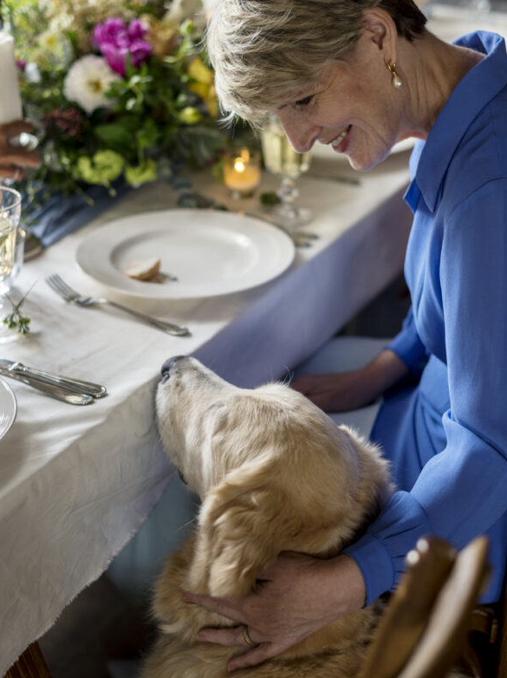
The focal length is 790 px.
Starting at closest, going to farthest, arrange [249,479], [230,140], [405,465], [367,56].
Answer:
[249,479]
[367,56]
[405,465]
[230,140]

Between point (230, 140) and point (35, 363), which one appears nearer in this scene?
point (35, 363)

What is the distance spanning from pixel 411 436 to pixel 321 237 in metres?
0.45

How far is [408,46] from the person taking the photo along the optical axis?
1239mm

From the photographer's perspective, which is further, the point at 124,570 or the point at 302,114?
the point at 124,570

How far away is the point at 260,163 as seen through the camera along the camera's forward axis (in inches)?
75.9

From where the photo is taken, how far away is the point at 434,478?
43.0 inches

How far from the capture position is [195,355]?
1264 mm

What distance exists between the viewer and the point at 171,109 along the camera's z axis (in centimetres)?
174

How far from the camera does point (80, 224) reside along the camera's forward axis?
164 centimetres

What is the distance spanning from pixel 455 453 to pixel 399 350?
22.9 inches

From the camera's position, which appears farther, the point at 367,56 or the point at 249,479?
the point at 367,56

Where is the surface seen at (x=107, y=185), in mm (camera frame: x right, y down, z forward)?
(-305, -320, 1677)

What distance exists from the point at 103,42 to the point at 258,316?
0.72 m

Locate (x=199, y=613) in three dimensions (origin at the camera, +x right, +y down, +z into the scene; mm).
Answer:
(-78, 399, 1141)

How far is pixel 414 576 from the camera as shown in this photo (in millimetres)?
555

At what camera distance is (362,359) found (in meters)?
1.77

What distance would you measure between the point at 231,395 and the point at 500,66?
0.65 meters

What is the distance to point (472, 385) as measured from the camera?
108 centimetres

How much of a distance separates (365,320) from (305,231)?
2.69ft

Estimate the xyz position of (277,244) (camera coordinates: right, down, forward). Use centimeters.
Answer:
(5, -18, 153)

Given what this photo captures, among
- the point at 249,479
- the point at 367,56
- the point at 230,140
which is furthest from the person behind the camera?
the point at 230,140

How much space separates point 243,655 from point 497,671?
482 mm
